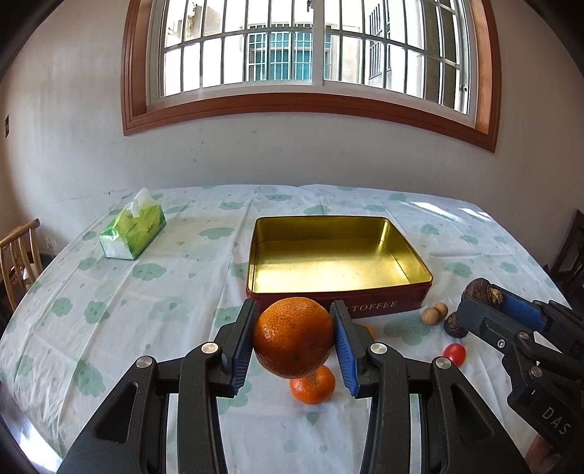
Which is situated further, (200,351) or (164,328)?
(164,328)

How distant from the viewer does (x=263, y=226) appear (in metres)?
0.38

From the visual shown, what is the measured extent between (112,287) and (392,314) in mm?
431

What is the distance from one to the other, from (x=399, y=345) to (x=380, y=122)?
0.68 metres

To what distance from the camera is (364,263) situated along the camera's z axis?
35.2 centimetres

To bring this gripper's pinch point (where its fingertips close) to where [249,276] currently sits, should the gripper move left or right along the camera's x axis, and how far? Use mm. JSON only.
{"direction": "left", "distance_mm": 50}

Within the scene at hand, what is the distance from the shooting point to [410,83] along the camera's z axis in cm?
68.5

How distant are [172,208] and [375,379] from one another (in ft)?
1.93

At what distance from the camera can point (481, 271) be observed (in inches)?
12.95

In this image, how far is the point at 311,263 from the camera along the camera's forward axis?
35.1 cm

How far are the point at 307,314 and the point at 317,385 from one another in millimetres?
112

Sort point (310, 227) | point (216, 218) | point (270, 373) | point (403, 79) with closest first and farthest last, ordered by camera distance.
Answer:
point (270, 373)
point (310, 227)
point (216, 218)
point (403, 79)

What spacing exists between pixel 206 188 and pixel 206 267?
1.227 feet

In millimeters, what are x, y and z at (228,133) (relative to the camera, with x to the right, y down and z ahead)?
(-218, -382, 665)

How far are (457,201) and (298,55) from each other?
83.0 cm

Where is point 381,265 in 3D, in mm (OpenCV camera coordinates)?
(144, 30, 347)

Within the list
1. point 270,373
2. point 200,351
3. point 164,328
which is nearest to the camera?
point 200,351

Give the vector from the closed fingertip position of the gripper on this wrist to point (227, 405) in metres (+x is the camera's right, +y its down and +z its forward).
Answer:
(-0.062, 0.115, 0.037)

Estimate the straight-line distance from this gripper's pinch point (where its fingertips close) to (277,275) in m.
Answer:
0.20

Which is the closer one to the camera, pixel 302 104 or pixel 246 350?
pixel 246 350

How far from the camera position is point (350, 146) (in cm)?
67.6

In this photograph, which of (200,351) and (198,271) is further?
(198,271)

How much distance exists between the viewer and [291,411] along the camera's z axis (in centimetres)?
16.7

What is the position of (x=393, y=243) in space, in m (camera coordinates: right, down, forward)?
(0.172, -0.007, 0.361)

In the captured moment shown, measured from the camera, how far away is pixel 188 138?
0.67 metres

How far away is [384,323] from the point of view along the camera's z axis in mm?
251

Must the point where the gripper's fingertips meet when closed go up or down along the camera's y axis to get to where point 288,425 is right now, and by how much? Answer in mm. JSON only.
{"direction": "down", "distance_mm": 125}
